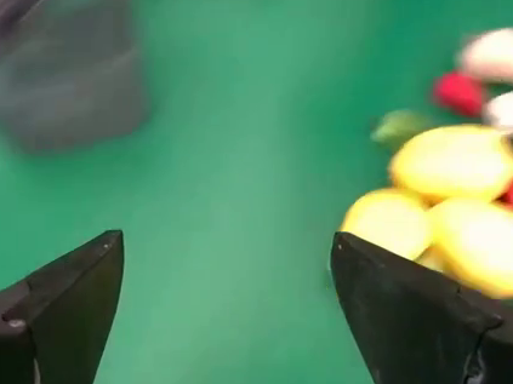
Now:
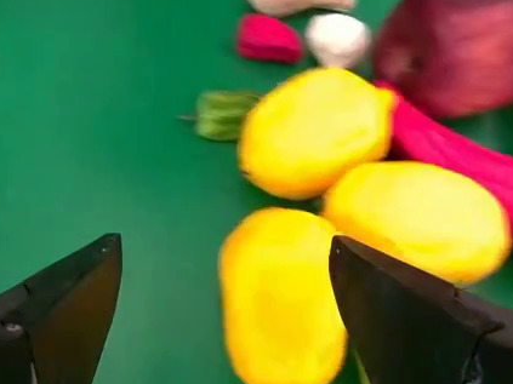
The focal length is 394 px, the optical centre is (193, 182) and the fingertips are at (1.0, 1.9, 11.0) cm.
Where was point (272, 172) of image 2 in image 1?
[404, 179]
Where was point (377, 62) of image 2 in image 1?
out of view
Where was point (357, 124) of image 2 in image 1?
[481, 172]
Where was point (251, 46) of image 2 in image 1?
[440, 95]
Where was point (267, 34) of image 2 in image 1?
[458, 91]
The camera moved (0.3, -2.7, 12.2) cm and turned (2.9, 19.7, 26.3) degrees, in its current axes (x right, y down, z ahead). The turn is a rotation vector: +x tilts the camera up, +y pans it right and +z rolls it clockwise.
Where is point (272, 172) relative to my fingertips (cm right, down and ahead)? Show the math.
In image 1: (404, 179)
Lens distortion: small, but the parallax is too slight for a reliable depth
Depth by eye ≈ 17.3 cm
Right of the camera = (x - centre x) × depth / focal length = (272 - 193) × 17.3 / 394 = 3.5 cm
Down from the camera = (y - centre y) × depth / focal length = (172 - 182) × 17.3 / 394 = -0.4 cm
Offset = (right, down, depth) - fingertips = (3.5, -0.4, 17.3) - (1.0, 1.9, 11.0) = (2.5, -2.3, 6.3) cm
Between the fingers? no
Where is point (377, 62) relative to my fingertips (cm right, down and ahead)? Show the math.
In image 1: out of view, so can't triangulate
Depth by eye ≈ 20.6 cm
Right of the camera = (x - centre x) × depth / focal length = (377 - 193) × 20.6 / 394 = 9.6 cm
Down from the camera = (y - centre y) × depth / focal length = (62 - 182) × 20.6 / 394 = -6.3 cm
Offset = (right, down, depth) - fingertips = (9.6, -6.3, 20.6) - (1.0, 1.9, 11.0) = (8.6, -8.2, 9.6) cm
Between the fingers? no
